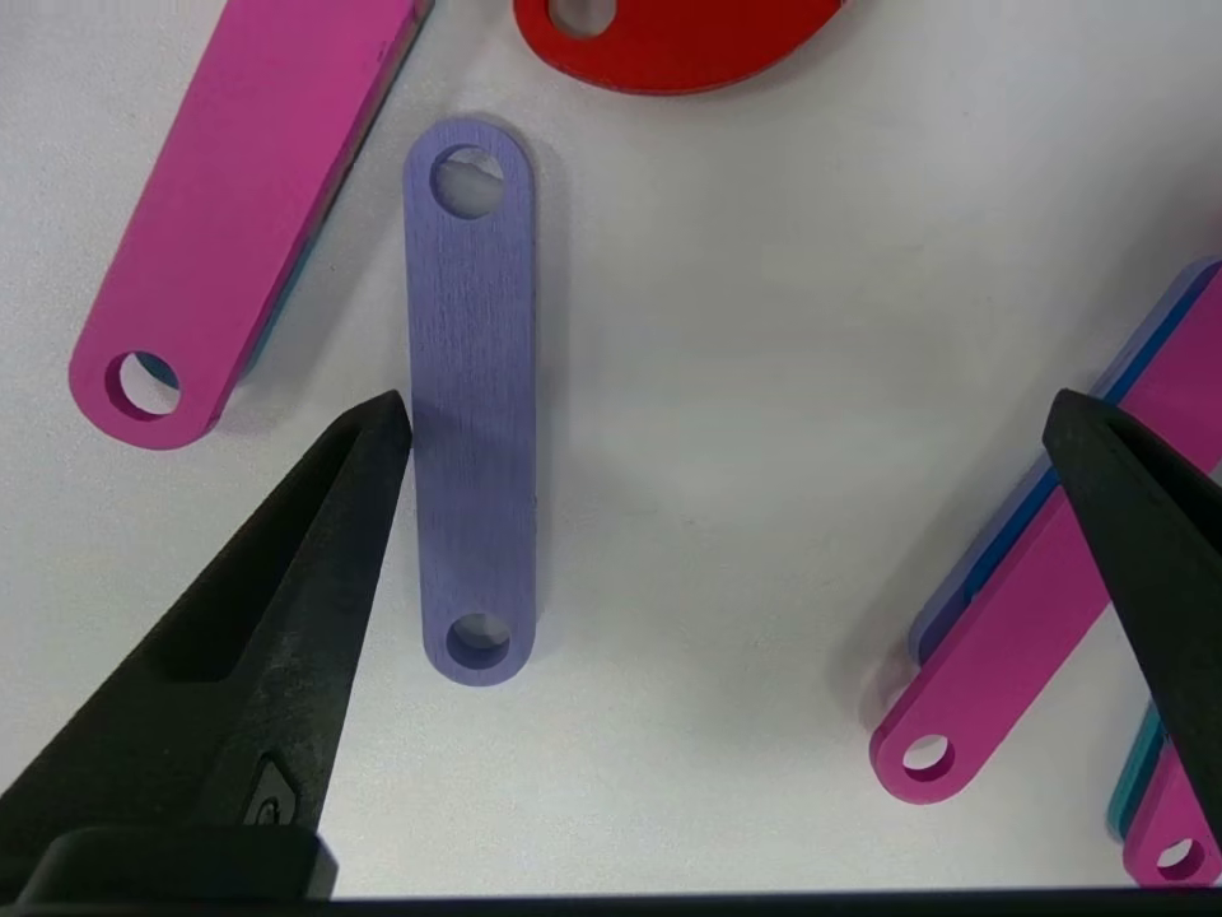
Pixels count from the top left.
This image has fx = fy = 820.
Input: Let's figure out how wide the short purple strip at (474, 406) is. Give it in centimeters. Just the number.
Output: 1.9
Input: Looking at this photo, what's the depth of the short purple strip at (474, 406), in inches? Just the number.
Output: 5.0
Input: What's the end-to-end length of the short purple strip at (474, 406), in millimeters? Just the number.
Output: 89
